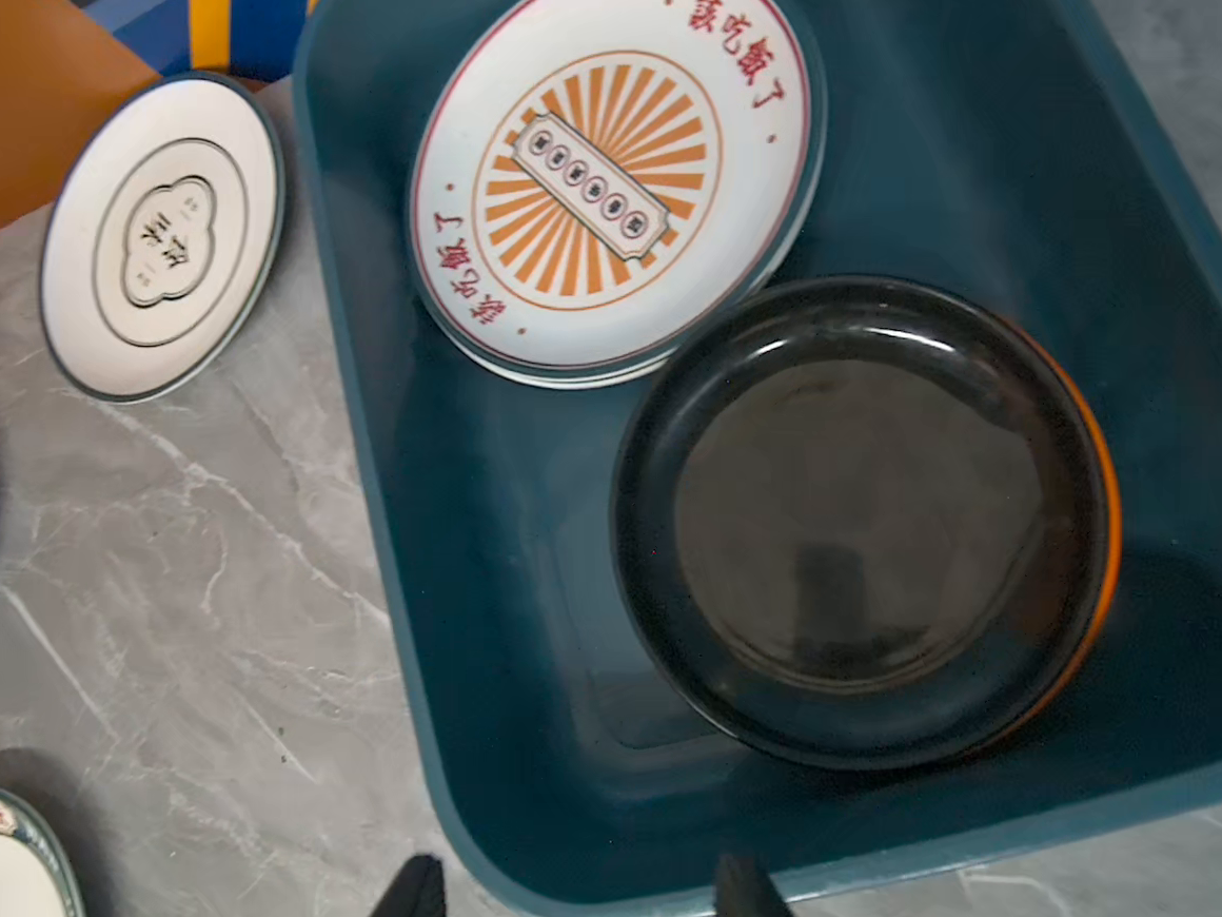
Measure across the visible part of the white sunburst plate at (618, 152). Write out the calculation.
Real size: about 17.8 cm
Opposite edges: (431, 311), (794, 18)
Size in pixels = sqrt((794 - 431)^2 + (311 - 18)^2) = 466 px
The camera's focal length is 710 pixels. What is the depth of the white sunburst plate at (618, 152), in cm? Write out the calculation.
Depth = focal length * real size / size in pixels = 710 * 17.8 / 466 = 27.1 cm
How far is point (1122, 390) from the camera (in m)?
0.219
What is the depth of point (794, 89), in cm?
26.5
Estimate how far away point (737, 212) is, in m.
0.271
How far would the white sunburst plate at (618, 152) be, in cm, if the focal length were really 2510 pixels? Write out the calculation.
Depth = focal length * real size / size in pixels = 2510 * 17.8 / 466 = 95.9 cm
